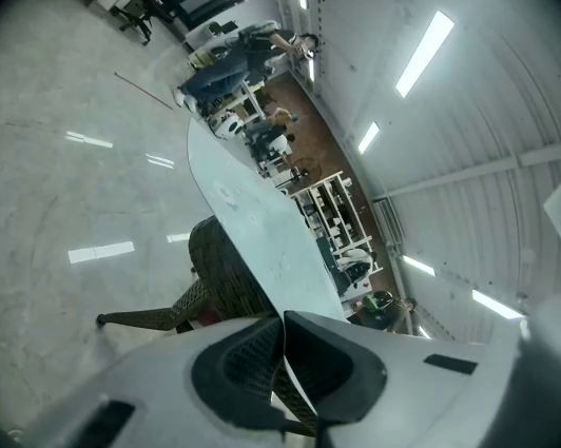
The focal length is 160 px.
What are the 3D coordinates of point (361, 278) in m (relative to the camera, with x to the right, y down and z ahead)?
(1.288, 0.867, 2.281)

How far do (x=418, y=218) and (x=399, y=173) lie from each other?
1089 millimetres

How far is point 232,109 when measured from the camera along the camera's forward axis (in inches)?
85.84

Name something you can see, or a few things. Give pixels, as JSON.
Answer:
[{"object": "woven table", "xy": [217, 272]}]

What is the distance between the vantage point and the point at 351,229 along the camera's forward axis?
4474mm

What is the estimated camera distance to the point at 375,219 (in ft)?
14.934

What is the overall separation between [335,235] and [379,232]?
155.5 cm

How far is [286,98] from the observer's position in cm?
491.9

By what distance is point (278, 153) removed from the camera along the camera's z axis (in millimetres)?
4389

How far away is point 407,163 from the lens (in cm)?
251.3

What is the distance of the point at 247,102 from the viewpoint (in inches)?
112.15

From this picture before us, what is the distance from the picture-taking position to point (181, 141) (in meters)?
1.276

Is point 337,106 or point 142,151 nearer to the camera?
point 142,151

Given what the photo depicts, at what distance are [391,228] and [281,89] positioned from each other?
19.802 ft

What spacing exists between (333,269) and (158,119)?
186.6cm

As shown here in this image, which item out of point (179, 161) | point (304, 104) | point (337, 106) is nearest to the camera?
point (179, 161)

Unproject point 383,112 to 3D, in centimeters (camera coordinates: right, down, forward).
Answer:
(197.4, -220.5, 242.4)

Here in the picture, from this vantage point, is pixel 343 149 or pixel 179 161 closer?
pixel 179 161
